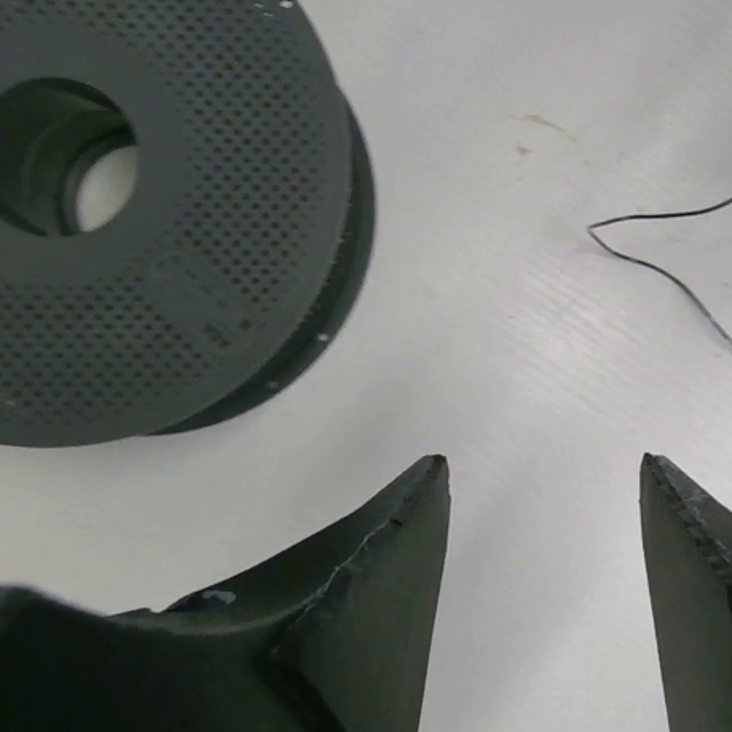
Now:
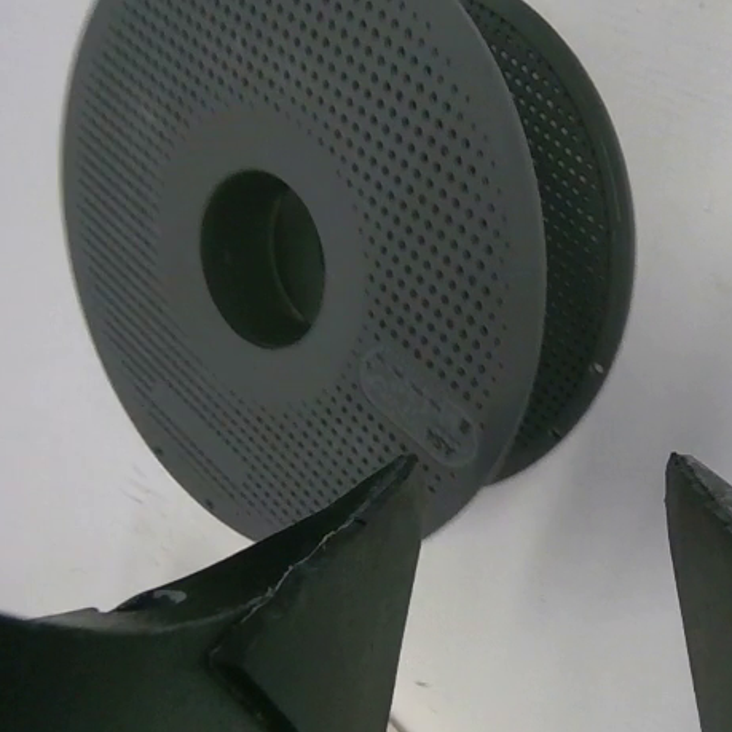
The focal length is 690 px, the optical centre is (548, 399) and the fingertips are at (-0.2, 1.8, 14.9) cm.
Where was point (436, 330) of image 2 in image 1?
[240, 246]
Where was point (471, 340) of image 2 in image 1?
[271, 259]
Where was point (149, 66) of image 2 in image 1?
out of view
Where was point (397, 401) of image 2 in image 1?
[183, 297]
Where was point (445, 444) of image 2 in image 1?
[222, 337]
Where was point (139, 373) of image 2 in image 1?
out of view
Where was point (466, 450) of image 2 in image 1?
[241, 344]
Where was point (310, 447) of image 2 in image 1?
[60, 329]
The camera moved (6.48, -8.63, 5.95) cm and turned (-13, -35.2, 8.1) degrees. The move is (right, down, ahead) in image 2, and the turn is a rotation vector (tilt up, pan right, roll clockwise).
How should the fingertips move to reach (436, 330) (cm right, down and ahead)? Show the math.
Match in image 1: (240, 246)
Lens distortion: small
With the camera's turn undone = (240, 246) rotated by (13, 35.2, -8.1) degrees = (649, 102)
Parallax in y = 102 - 330 = -228 px
Pixels from centre = 102 - 399 = -297 px
Depth = (focal length · move down - pixels from centre · move ahead) / parallax = (690 · (-8.63) - (-297) · 5.95) / (-228) = (-5954.7 - (-1767.15)) / (-228) = -4187.55 / (-228) = 18.4 cm
Right of the camera = (x - centre x) · depth / focal length = (436 - 548) · 18.4 / 690 = -3.0 cm
Down from the camera = (y - centre y) · depth / focal length = (330 - 399) · 18.4 / 690 = -1.8 cm
From the fingertips = (right, down, depth) - fingertips = (-3.0, -1.8, 18.4) - (-0.2, 1.8, 14.9) = (-2.8, -3.6, 3.5) cm
Between the fingers? no
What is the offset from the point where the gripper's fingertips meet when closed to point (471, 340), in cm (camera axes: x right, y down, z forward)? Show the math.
Match in image 1: (271, 259)
Lens distortion: small
With the camera's turn undone = (271, 259) rotated by (13, 35.2, -8.1) degrees = (679, 106)
Parallax in y = 106 - 340 = -234 px
Pixels from centre = 106 - 399 = -293 px
Depth = (focal length · move down - pixels from centre · move ahead) / parallax = (690 · (-8.63) - (-293) · 5.95) / (-234) = (-5954.7 - (-1743.35)) / (-234) = -4211.35 / (-234) = 18.0 cm
Right of the camera = (x - centre x) · depth / focal length = (471 - 548) · 18.0 / 690 = -2.0 cm
Down from the camera = (y - centre y) · depth / focal length = (340 - 399) · 18.0 / 690 = -1.5 cm
From the fingertips = (right, down, depth) - fingertips = (-2.0, -1.5, 18.0) - (-0.2, 1.8, 14.9) = (-1.8, -3.3, 3.1) cm
Between the fingers? no
